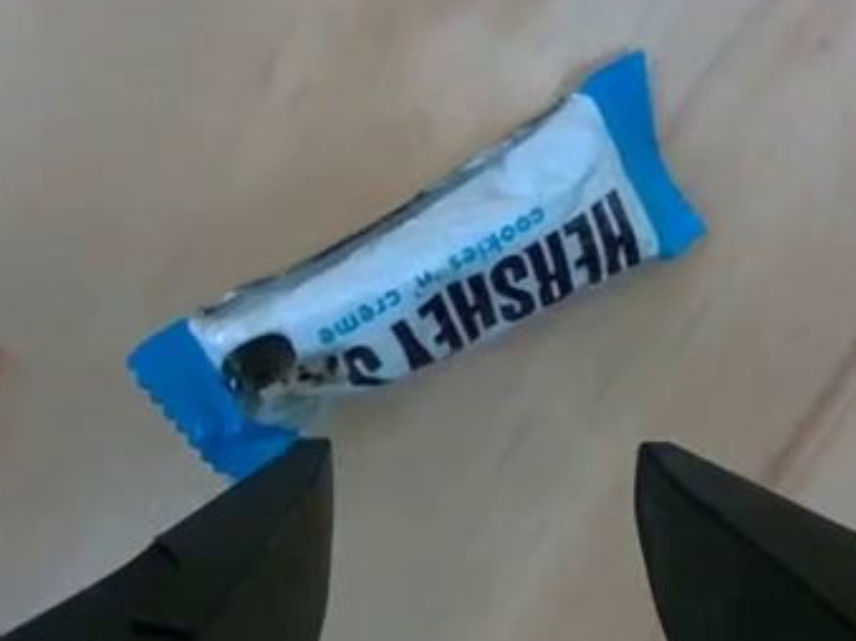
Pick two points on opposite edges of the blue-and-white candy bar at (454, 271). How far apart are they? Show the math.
True size ≈ 8.8 cm
Opposite edges: (184, 435), (658, 149)
Size in the image = √((658 − 184)² + (435 − 149)²) = 554 px
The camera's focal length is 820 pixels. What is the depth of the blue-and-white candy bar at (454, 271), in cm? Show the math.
Depth = focal length × true size / size in the image = 820 × 8.8 / 554 = 13.0 cm
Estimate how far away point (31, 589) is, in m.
0.15
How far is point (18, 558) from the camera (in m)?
0.15
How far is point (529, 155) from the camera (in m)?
0.12
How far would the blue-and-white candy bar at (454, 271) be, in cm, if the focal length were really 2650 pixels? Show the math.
Depth = focal length × true size / size in the image = 2650 × 8.8 / 554 = 42.1 cm
